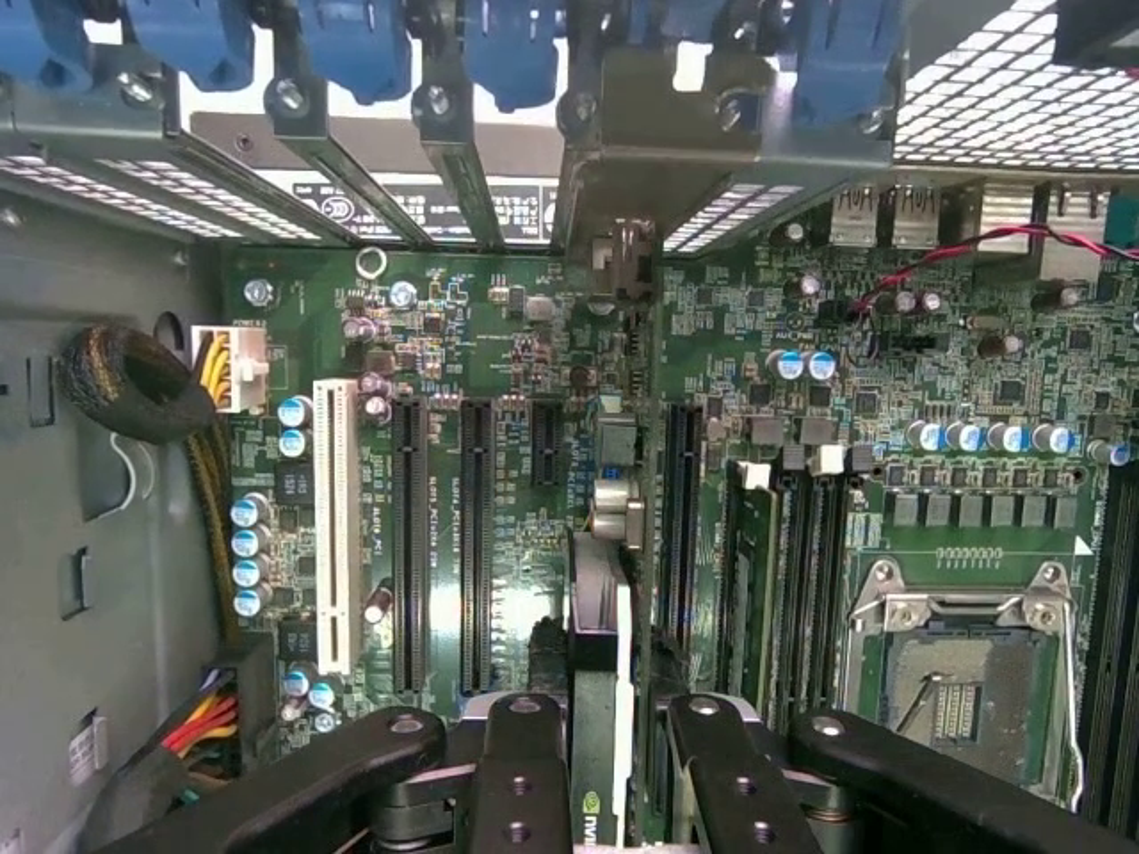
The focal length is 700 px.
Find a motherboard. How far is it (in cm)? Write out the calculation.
Location: (848, 502)
Opposite edges: (236, 548), (1100, 530)
Size in the image = sqrt((1100 - 236)^2 + (548 - 530)^2) = 864 px
Physical size: about 26.9 cm
Distance from the camera = focal length * physical size / size in the image = 700 * 26.9 / 864 = 21.8 cm
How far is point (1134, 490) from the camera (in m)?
0.22
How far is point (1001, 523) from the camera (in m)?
0.21
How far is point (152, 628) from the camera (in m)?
0.18
